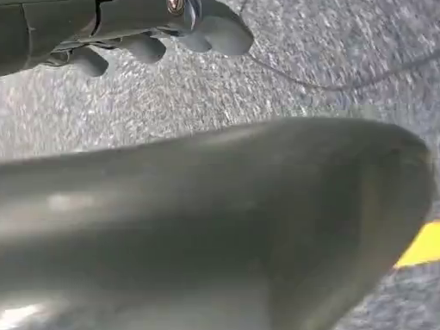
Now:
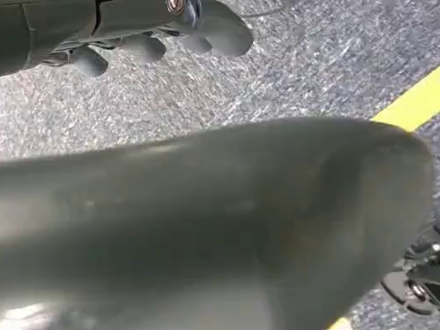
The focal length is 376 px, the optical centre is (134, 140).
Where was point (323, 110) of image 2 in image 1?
hidden
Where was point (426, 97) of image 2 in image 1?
out of view
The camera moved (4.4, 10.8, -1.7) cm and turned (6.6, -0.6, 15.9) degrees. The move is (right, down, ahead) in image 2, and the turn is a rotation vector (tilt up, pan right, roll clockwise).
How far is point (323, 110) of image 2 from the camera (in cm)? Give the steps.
Match in image 1: hidden, so can't triangulate
Depth ≈ 51.0 cm
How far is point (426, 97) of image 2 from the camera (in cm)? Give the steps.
Match in image 1: out of view, so can't triangulate
Depth ≈ 43.3 cm
